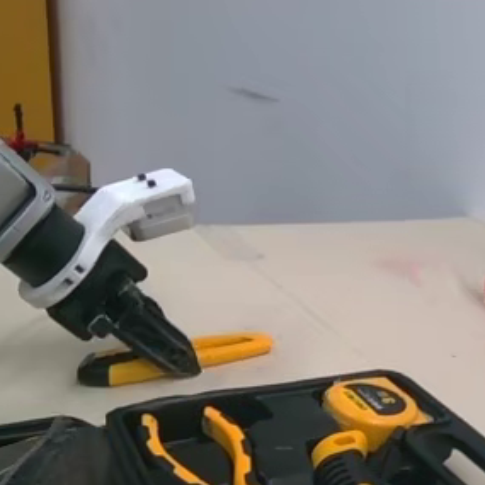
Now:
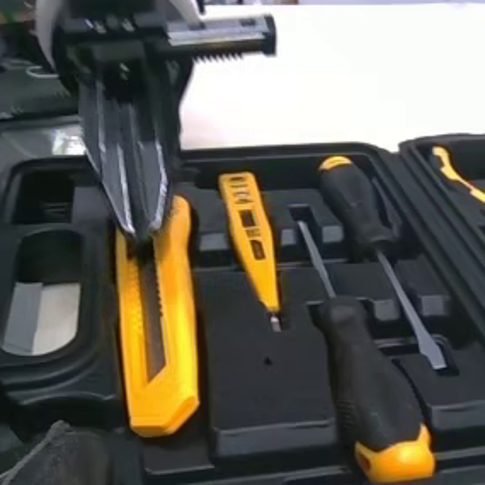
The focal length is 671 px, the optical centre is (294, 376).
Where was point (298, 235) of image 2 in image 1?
out of view
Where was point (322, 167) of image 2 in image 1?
hidden
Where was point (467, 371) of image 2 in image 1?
out of view
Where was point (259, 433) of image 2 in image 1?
out of view
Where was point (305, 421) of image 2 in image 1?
out of view
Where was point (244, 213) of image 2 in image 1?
out of view
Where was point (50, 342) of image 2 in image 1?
out of view
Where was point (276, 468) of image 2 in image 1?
out of view
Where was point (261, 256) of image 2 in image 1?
out of view
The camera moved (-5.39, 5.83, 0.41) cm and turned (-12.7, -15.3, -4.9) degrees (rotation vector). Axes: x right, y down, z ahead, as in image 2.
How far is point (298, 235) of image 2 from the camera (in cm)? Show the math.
In image 1: out of view, so can't triangulate
Depth by eye ≈ 28.8 cm
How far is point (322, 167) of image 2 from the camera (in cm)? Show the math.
In image 1: hidden, so can't triangulate
Depth by eye ≈ 32.8 cm
